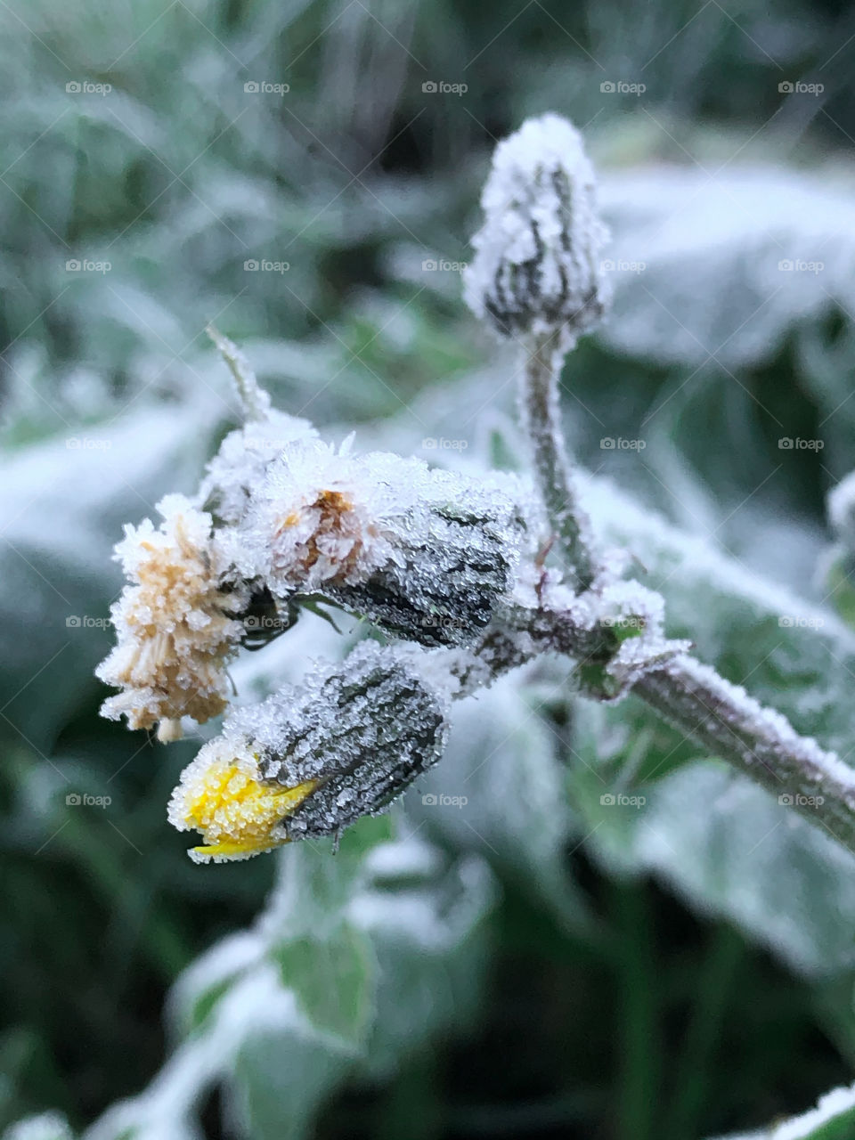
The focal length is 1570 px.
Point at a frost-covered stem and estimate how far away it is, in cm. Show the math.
Position in the image: (554, 456)
Endpoints: (532, 337), (579, 593)
Size in pixels = √((579 − 532)² + (593 − 337)²) = 260 px
Physical size ≈ 1.4 cm
Distance = focal length × physical size ÷ size in pixels = 1570 × 1.4 ÷ 260 = 8.5 cm
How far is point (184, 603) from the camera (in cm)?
7.3
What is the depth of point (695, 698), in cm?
8.3
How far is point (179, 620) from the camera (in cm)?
7.3
